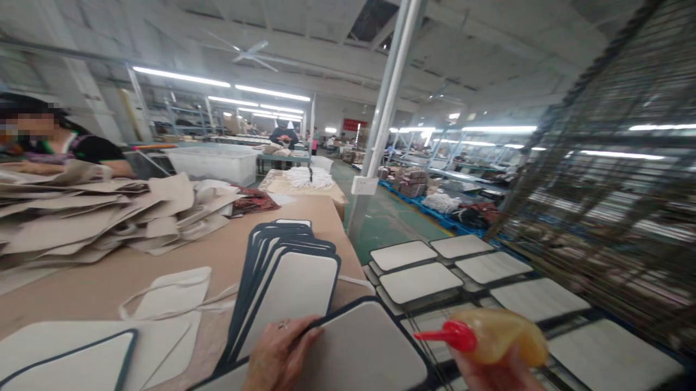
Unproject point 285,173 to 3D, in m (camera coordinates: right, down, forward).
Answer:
(-0.673, -0.338, 1.798)

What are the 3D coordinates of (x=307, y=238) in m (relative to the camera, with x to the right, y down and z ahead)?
(-0.117, 0.149, 0.472)

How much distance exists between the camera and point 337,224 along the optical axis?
0.885m

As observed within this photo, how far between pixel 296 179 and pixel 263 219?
2.732 feet

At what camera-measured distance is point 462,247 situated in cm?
89.4

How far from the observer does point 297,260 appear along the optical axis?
0.401m

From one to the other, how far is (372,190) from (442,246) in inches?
23.89

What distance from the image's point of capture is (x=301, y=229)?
0.511m

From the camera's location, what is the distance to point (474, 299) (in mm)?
649

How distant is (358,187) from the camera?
61.4 centimetres

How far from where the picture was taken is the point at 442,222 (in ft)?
9.011

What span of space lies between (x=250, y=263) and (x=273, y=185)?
4.097 feet

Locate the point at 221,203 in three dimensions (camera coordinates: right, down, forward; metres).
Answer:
(-0.621, 0.034, 0.827)

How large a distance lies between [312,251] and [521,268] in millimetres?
951

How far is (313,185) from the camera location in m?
1.622

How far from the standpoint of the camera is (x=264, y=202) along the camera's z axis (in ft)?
3.405
